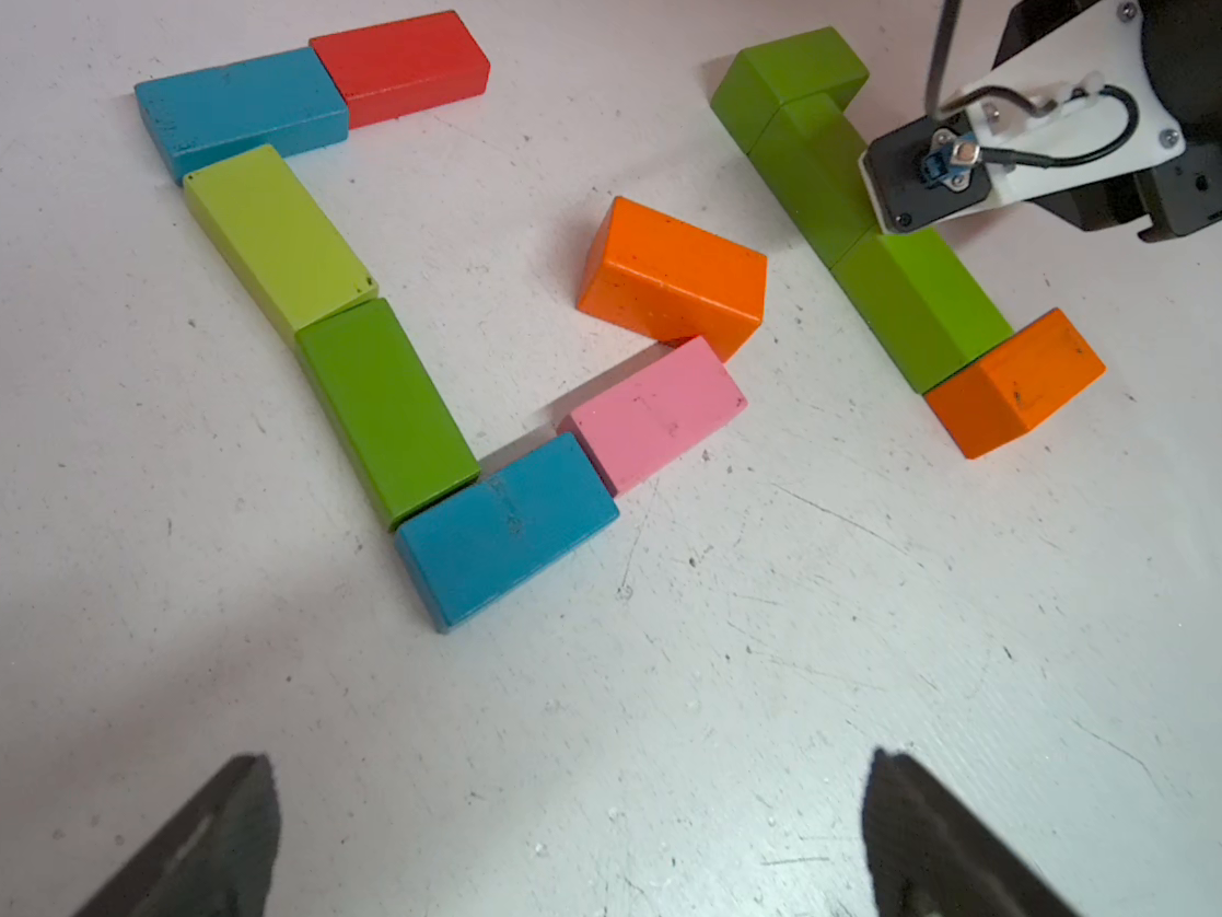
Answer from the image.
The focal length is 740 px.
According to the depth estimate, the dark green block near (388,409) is 21.2 centimetres from the camera.
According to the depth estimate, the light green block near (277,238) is 22.5 centimetres from the camera.
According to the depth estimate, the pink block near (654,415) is 23.7 centimetres from the camera.
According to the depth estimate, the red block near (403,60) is 26.9 centimetres from the camera.
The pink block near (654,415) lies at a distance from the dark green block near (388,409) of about 8.3 centimetres.
